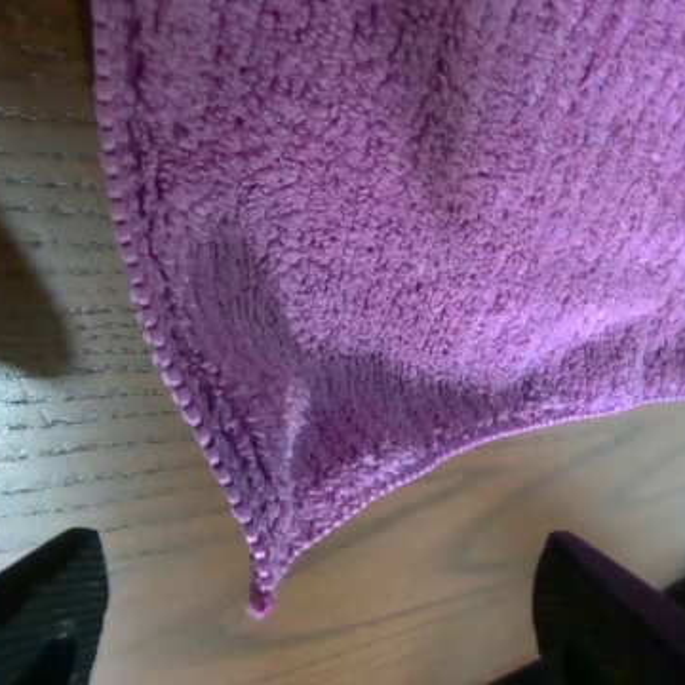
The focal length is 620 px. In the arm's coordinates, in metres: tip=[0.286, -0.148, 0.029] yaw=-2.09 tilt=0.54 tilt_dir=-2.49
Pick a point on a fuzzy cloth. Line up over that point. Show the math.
Fuzzy cloth: pixel (503, 217)
Where the gripper would land: (210, 398)
Error right in the picture ≈ 0.065 m
Error up in the picture ≈ 0.028 m
Picture right, in the arm's axes = (cos(yaw), sin(yaw)) = (cos(-2.09), sin(-2.09)) = (-0.496, -0.868)
Picture up, in the arm's axes = (-sin(yaw), cos(yaw)) = (0.868, -0.496)
Move = error right × picture right + error up × picture up = 0.065 × (-0.496, -0.868) + 0.028 × (0.868, -0.496) = (-0.008, -0.070) m
Goal = tip + move = (0.286, -0.148) + (-0.008, -0.070) = (0.278, -0.218) m
Distance to move = √((-0.008)² + (-0.070)²) = 0.070 m
Lined up already (within 0.02 m)? 0.070 ≥ 0.02, so no
